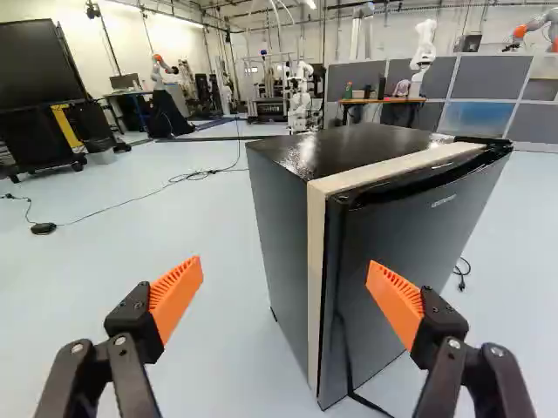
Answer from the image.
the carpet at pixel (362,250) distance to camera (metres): No carpet in view.
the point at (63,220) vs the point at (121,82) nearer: point at (63,220)
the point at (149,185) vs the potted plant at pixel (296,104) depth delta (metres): Not in this picture.
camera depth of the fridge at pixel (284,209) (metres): 0.45
